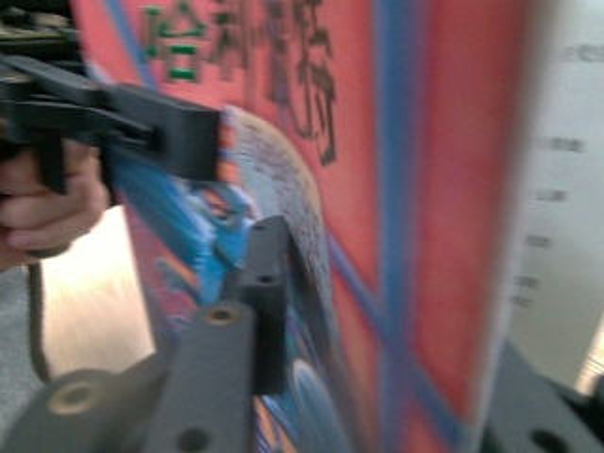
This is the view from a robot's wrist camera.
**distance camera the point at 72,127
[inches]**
About 5.1in.

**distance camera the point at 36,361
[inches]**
About 13.3in.

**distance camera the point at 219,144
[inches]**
About 4.9in.

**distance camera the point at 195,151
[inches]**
About 4.8in.

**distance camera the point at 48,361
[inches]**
About 13.2in.

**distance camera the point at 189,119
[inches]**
About 4.6in.

